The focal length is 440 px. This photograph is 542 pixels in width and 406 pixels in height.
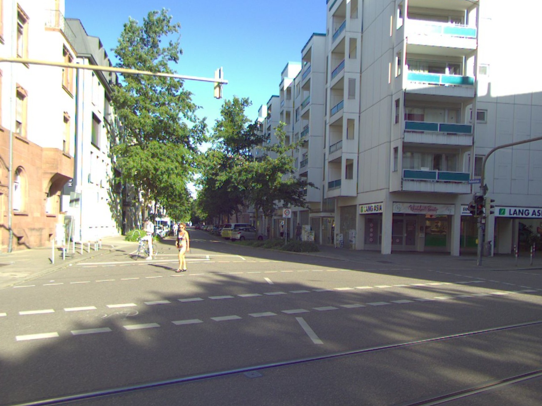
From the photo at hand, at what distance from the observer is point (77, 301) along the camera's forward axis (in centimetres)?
772

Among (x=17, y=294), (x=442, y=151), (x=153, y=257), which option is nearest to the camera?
(x=17, y=294)

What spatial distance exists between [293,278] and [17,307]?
663 cm

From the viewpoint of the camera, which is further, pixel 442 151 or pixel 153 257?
pixel 442 151

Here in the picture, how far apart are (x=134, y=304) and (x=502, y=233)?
108ft

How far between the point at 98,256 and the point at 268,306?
42.0 feet

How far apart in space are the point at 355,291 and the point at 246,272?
13.2ft

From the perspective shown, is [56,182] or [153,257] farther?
[56,182]

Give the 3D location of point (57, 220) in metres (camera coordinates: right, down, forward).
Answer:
(-12.95, 1.00, 25.62)

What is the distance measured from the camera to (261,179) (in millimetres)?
34786

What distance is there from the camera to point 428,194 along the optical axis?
92.7ft

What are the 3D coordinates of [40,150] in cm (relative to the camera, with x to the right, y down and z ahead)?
(-1251, -276, 2305)

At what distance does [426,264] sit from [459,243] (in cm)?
1509

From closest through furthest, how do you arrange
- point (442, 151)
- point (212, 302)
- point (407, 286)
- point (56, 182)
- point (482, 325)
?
point (482, 325)
point (212, 302)
point (407, 286)
point (56, 182)
point (442, 151)

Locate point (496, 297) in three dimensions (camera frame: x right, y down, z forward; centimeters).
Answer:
(493, 200, 987)

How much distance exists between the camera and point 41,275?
1183 centimetres

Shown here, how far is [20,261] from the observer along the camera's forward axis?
47.3 feet

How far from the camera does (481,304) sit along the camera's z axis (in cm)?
891

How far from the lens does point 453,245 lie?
2844 centimetres

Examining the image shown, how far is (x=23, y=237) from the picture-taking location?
20694mm

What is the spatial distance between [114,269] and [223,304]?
6.92 meters

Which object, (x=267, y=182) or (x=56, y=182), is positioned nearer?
(x=56, y=182)

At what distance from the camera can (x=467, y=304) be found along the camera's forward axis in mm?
8793
